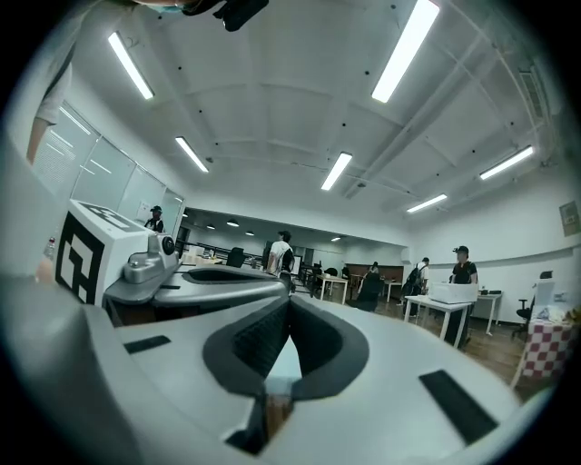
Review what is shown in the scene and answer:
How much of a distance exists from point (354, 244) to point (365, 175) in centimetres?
329.3

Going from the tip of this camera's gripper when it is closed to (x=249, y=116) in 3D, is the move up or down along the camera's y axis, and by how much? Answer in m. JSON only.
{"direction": "up", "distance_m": 2.291}

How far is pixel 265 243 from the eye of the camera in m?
5.160

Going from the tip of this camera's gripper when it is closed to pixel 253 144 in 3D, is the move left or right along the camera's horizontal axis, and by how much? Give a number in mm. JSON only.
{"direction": "left", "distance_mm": 879}

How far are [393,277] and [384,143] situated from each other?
463.2 cm

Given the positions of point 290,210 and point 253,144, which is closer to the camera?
point 253,144

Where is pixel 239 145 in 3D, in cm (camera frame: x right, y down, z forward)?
(-128.4, -210.8, 300.8)

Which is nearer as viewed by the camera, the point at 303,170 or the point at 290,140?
the point at 290,140

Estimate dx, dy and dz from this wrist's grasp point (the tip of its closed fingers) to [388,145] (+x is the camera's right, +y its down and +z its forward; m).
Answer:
(1.862, -1.651, 1.929)

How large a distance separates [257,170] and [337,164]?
267.8 cm

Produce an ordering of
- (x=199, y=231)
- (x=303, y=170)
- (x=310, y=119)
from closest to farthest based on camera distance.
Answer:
(x=310, y=119), (x=303, y=170), (x=199, y=231)

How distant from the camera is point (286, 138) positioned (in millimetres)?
2670

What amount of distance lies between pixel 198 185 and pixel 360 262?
22.309 ft

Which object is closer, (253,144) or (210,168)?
(253,144)

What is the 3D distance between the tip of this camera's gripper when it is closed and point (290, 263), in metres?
2.389

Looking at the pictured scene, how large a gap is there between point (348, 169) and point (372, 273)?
2.550 metres

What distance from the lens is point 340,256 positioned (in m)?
5.376

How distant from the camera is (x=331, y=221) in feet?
13.154

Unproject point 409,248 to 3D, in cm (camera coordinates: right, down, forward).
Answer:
(417.0, 65.1, 387.4)

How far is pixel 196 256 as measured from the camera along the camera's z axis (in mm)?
2647

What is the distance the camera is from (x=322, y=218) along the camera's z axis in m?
4.005

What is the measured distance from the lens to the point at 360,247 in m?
5.472

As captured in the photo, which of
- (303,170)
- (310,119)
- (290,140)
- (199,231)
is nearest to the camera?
(310,119)

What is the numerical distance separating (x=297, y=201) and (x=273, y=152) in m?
1.538

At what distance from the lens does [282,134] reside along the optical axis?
101.80 inches

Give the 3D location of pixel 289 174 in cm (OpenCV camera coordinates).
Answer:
(-3.9, -164.4, 393.0)

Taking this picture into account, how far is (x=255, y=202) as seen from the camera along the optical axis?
3946 millimetres
